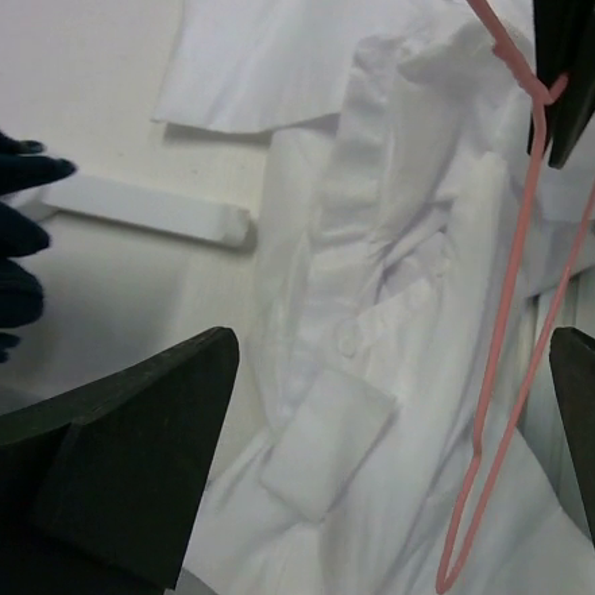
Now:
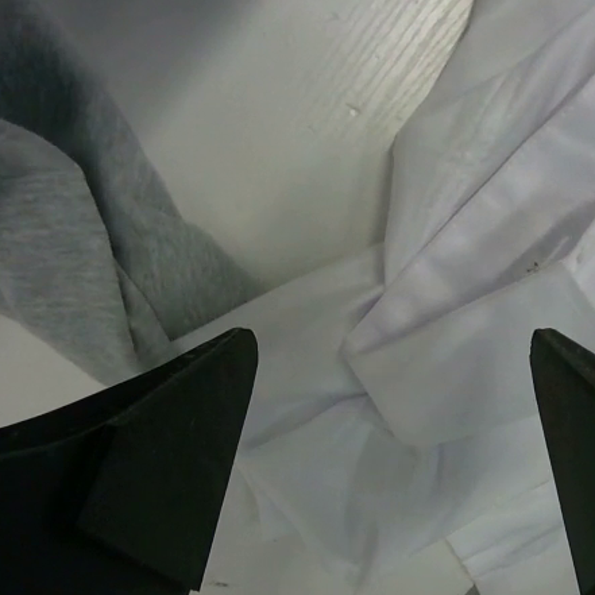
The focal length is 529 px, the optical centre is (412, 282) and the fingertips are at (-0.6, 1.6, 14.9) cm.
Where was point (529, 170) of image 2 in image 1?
[309, 327]
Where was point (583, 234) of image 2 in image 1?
[359, 343]
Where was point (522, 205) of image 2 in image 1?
[317, 346]
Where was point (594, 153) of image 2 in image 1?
[336, 299]
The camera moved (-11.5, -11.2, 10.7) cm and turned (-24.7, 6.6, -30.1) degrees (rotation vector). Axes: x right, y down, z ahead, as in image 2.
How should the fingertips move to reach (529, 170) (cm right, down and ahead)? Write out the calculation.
In image 1: (309, 327)
Lens distortion: small
Without the rotation = (309, 327) rotated by (24.7, -6.6, 30.1) degrees = (289, 15)
Parallax in x = 289 - 529 = -240 px
Pixels from centre = 289 - 412 = -123 px
Depth = (focal length * move right - pixels from centre * move ahead) / parallax = (529 * (-11.5) - (-123) * 10.7) / (-240) = (-6083.5 - (-1316.1)) / (-240) = -4767.4 / (-240) = 19.9 cm
Right of the camera = (x - centre x) * depth / focal length = (529 - 412) * 19.9 / 529 = 4.4 cm
Down from the camera = (y - centre y) * depth / focal length = (170 - 282) * 19.9 / 529 = -4.2 cm
Offset = (right, down, depth) - fingertips = (4.4, -4.2, 19.9) - (-0.6, 1.6, 14.9) = (5.0, -5.8, 5.0) cm
Between the fingers? no
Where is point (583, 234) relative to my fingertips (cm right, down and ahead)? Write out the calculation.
In image 1: (359, 343)
Lens distortion: small
Without the rotation = (359, 343) rotated by (24.7, -6.6, 30.1) degrees = (331, 63)
Parallax in x = 331 - 583 = -252 px
Pixels from centre = 331 - 412 = -81 px
Depth = (focal length * move right - pixels from centre * move ahead) / parallax = (529 * (-11.5) - (-81) * 10.7) / (-252) = (-6083.5 - (-866.7)) / (-252) = -5216.8 / (-252) = 20.7 cm
Right of the camera = (x - centre x) * depth / focal length = (583 - 412) * 20.7 / 529 = 6.7 cm
Down from the camera = (y - centre y) * depth / focal length = (234 - 282) * 20.7 / 529 = -1.9 cm
Offset = (right, down, depth) - fingertips = (6.7, -1.9, 20.7) - (-0.6, 1.6, 14.9) = (7.3, -3.5, 5.8) cm
Between the fingers? no
